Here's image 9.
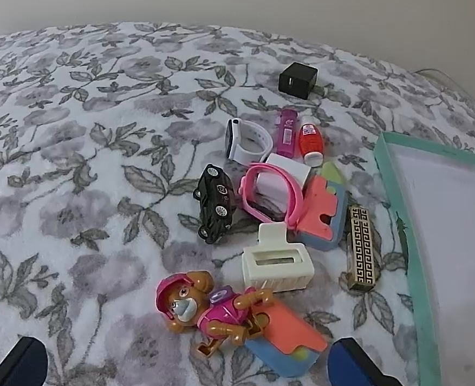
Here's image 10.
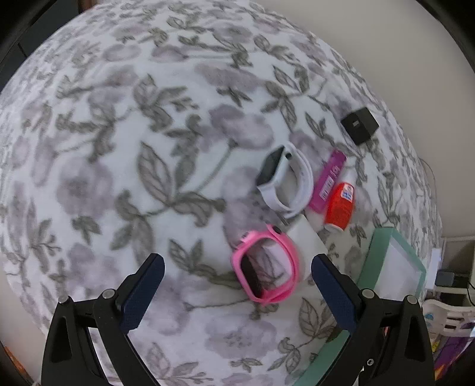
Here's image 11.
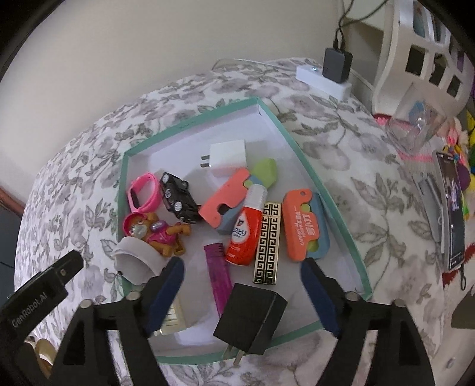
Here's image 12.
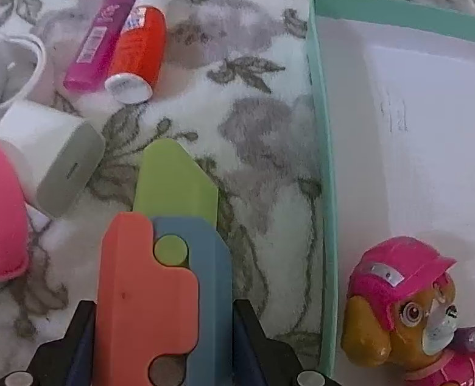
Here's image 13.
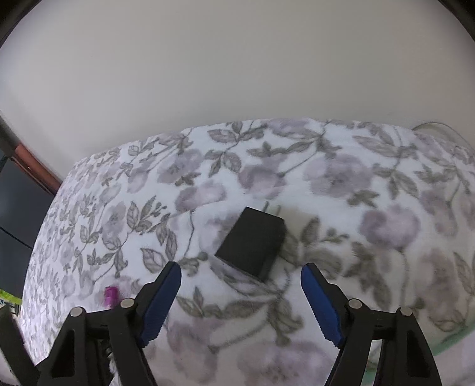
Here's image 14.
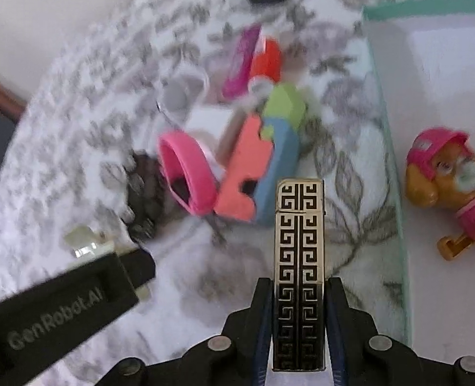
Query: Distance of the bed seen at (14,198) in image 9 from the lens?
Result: Roughly 30.6 cm from the viewpoint.
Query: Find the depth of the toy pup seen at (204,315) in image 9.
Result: Roughly 21.6 cm.
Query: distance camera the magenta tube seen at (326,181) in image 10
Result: 17.4 cm or so.
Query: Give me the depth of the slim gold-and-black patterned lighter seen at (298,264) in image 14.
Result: Depth: 11.5 cm.
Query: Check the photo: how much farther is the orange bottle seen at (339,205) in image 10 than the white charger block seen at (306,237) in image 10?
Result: By about 2.5 cm.
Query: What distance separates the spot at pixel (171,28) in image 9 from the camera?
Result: Around 60.3 cm.
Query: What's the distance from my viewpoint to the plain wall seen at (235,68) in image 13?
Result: The plain wall seen at (235,68) in image 13 sits about 25.1 cm away.
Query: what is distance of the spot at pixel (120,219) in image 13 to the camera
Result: The camera is 26.2 cm from the spot at pixel (120,219) in image 13.
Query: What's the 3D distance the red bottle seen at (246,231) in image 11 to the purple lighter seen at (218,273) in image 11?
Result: 5.2 cm
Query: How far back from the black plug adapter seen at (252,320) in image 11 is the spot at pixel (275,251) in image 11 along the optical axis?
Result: Approximately 4.7 cm.
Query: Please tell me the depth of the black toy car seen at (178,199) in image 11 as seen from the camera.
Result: Somewhere near 18.7 cm.
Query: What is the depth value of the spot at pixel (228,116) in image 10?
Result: 16.8 cm from the camera.
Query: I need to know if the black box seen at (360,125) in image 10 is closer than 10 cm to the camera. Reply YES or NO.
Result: NO
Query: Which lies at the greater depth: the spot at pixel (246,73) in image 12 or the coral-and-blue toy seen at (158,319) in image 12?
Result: That would be the spot at pixel (246,73) in image 12.
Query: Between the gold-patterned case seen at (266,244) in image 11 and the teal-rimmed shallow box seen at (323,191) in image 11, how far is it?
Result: Close to 7.8 cm.
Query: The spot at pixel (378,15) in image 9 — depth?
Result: I'd estimate 54.6 cm.
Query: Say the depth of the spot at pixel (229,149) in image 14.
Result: Looks like 20.8 cm.
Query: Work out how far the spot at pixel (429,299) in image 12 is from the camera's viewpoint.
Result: I'd say 10.3 cm.
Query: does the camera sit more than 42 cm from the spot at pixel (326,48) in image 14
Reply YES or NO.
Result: NO
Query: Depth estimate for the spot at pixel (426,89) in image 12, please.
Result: The depth is 17.3 cm.
